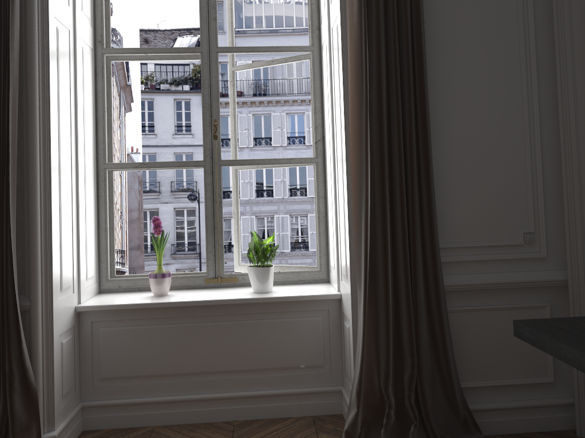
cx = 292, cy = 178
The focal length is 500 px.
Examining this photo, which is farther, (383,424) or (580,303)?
(580,303)

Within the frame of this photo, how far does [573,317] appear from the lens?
1935 mm

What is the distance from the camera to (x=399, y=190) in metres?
2.46

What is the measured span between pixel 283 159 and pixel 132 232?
3.26 meters

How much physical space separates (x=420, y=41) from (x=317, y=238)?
4.54 feet

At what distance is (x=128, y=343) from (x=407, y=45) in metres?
2.21

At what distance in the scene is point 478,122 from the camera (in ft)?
8.78

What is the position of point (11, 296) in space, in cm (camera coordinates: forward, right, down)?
(237, -132, 56)

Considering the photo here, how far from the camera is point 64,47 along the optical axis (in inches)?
107

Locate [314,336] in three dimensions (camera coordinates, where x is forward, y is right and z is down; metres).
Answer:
(2.91, 0.13, 0.92)

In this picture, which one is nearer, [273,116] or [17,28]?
[17,28]

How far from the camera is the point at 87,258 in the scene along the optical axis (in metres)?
2.96

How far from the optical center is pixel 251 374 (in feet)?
9.46

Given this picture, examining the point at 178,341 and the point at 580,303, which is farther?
the point at 178,341

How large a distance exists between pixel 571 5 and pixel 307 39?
12.9ft

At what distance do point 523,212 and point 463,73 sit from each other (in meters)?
0.80

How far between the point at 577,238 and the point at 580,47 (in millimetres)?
954

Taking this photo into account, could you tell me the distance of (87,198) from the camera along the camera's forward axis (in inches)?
117

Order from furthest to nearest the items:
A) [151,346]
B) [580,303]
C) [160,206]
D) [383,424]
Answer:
[160,206], [151,346], [580,303], [383,424]

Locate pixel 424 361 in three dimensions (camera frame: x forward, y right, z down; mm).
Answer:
(2450, 639, 890)

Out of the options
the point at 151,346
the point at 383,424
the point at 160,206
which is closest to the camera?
the point at 383,424

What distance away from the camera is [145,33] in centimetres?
602

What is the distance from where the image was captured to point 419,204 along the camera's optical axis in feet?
8.34
